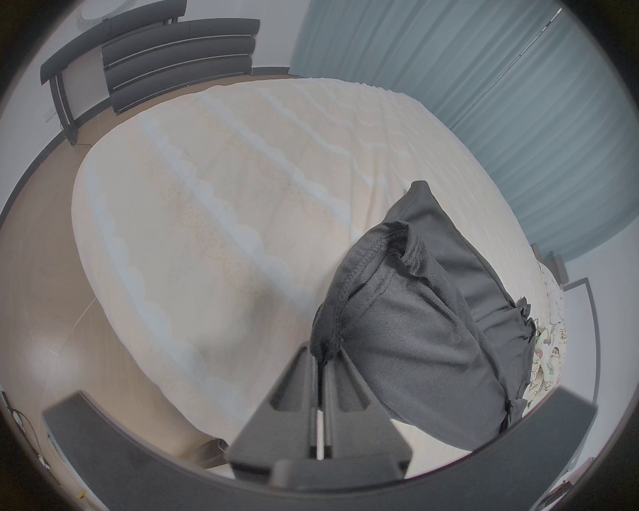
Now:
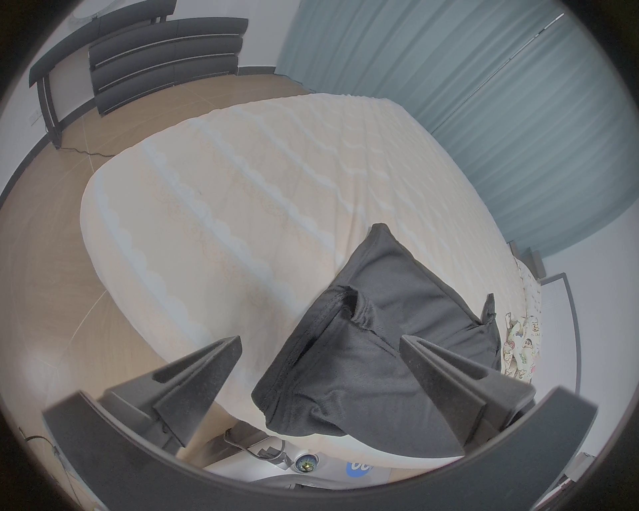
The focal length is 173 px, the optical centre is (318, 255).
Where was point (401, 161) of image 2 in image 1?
[423, 146]
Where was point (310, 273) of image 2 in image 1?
[316, 249]
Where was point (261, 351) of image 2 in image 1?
[237, 354]
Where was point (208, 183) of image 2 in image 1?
[198, 144]
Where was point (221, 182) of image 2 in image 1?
[213, 143]
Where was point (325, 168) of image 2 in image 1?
[339, 138]
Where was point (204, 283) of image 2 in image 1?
[170, 253]
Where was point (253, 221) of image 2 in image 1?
[245, 183]
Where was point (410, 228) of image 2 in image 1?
hidden
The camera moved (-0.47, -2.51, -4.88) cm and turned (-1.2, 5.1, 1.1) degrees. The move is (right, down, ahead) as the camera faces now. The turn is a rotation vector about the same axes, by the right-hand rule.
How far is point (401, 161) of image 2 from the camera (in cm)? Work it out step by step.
In image 1: (423, 146)
Lens distortion: too large to triangulate
Depth ≈ 39.9 cm
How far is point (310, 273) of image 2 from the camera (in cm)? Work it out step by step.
In image 1: (316, 249)
Lens distortion: small
Corrected for the turn = (316, 249) rotated by (1.2, -5.1, -1.1) degrees = (300, 246)
Disparity in y = 246 − 273 = -27 px
Pixels from centre = 246 − 255 = -9 px
Depth = (focal length × move down − pixels from centre × move ahead) ÷ disparity = (173 × (-2.51) − (-9) × (-4.88)) ÷ (-27) = (-434.23 − 43.92) ÷ (-27) = -478.15 ÷ (-27) = 17.7 cm
